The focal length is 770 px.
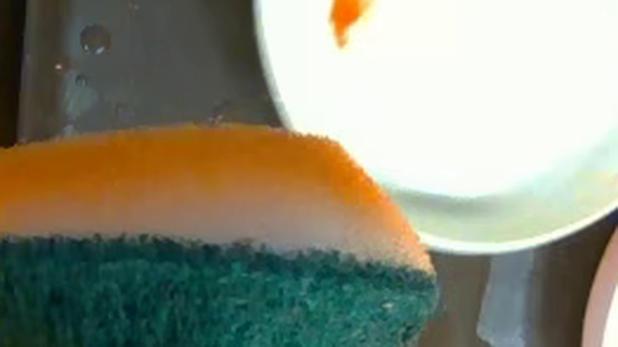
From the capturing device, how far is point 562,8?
0.998 feet

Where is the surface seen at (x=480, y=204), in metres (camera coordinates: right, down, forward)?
(0.062, 0.012, 0.305)

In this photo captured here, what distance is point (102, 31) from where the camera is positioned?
0.765ft

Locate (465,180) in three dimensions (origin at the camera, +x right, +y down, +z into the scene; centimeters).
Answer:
(5.6, 0.3, 30.1)

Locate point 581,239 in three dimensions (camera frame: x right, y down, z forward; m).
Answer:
(0.106, 0.027, 0.329)

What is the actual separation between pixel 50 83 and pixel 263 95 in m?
0.071

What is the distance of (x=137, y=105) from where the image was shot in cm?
24.1

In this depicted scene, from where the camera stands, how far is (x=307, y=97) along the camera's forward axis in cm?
26.5

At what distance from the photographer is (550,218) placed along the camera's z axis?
315 millimetres

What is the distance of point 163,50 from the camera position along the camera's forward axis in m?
0.243

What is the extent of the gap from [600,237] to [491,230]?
56 millimetres

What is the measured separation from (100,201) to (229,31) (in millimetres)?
186

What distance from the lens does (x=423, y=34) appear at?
0.925 feet

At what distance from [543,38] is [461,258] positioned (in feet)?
0.280

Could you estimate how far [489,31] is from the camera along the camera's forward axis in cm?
29.3

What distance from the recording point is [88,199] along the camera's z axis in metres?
0.072
